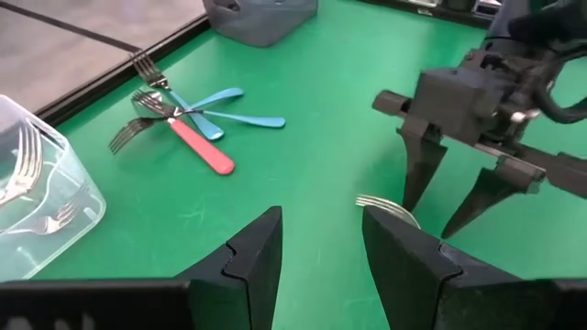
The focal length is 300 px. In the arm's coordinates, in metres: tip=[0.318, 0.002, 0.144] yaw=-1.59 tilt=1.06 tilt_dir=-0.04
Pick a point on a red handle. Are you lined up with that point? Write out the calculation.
Red handle: at (221, 163)
Spot straight below the gripper: (303, 322)
Offset right in the picture ≈ -0.085 m
Offset up in the picture ≈ 0.149 m
Picture right, in the arm's axes = (cos(yaw), sin(yaw)) = (cos(-1.59), sin(-1.59)) = (-0.019, -1.000)
Picture up, in the arm's axes = (-sin(yaw), cos(yaw)) = (1.000, -0.019)
Move = offset right × picture right + offset up × picture up = -0.085 × (-0.019, -1.000) + 0.149 × (1.000, -0.019) = (0.151, 0.082) m
Goal = tip + move = (0.318, 0.002) + (0.151, 0.082) = (0.469, 0.084) m
Distance to move = √(0.151² + 0.082²) = 0.172 m
Lined up (within 0.02 m)? 0.172 ≥ 0.02, so no
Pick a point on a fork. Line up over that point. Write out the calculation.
Fork: at (25, 177)
Spot straight below the gripper: (303, 322)
Offset right in the picture ≈ -0.262 m
Offset up in the picture ≈ 0.115 m
Picture right, in the arm's axes = (cos(yaw), sin(yaw)) = (cos(-1.59), sin(-1.59)) = (-0.019, -1.000)
Picture up, in the arm's axes = (-sin(yaw), cos(yaw)) = (1.000, -0.019)
Move = offset right × picture right + offset up × picture up = -0.262 × (-0.019, -1.000) + 0.115 × (1.000, -0.019) = (0.120, 0.260) m
Goal = tip + move = (0.318, 0.002) + (0.120, 0.260) = (0.438, 0.262) m
Distance to move = √(0.120² + 0.260²) = 0.286 m
Already lined up (within 0.02 m)? 0.286 ≥ 0.02, so no
